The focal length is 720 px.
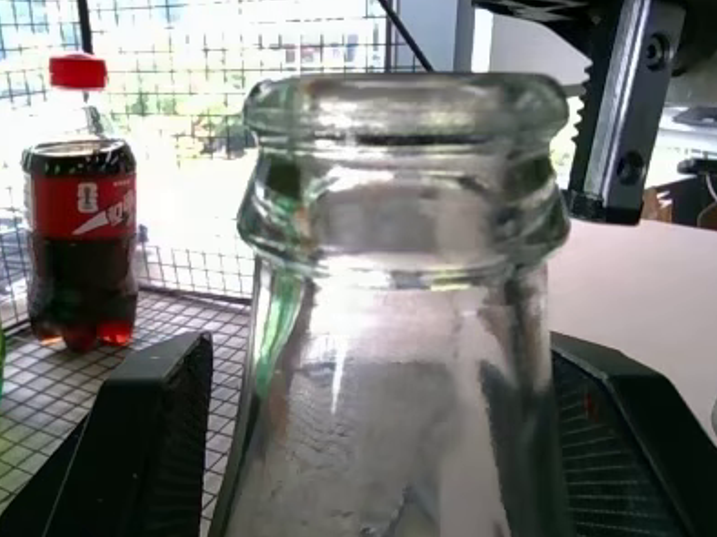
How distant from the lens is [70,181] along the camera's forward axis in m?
0.36

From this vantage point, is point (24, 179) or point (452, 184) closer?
point (452, 184)

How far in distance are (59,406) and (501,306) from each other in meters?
0.32

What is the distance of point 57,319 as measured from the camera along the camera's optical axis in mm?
386

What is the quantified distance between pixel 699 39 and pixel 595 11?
2.2cm

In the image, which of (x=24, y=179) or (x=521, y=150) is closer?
(x=521, y=150)

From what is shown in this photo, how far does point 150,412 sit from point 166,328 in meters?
0.37

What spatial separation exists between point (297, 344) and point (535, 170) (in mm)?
31

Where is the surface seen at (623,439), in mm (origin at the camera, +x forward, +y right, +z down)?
(72, 26, 17)

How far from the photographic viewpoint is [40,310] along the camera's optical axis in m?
0.39

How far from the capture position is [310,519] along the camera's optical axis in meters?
0.07

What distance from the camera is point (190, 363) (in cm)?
8.7

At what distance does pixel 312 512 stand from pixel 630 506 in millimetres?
32

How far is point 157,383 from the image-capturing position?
79 mm

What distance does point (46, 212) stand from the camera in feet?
1.18

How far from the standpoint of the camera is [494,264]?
75mm

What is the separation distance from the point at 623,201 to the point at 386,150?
0.239 ft

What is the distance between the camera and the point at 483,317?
0.247ft

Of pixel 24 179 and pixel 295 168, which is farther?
pixel 24 179

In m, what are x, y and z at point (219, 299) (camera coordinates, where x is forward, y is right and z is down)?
(0.470, -0.092, 0.020)

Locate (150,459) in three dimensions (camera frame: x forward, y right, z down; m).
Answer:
(0.071, -0.021, 0.019)
